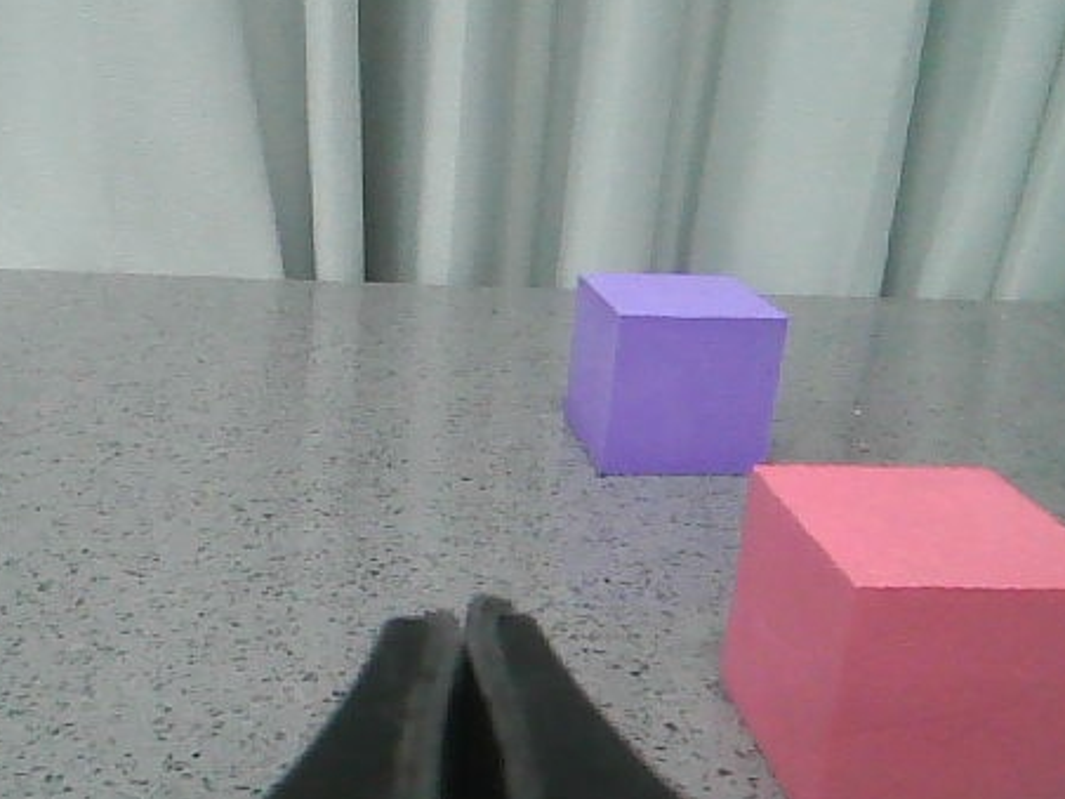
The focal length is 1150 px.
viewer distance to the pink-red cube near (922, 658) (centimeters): 23
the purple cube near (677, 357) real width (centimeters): 8
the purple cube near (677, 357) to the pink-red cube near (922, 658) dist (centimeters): 19
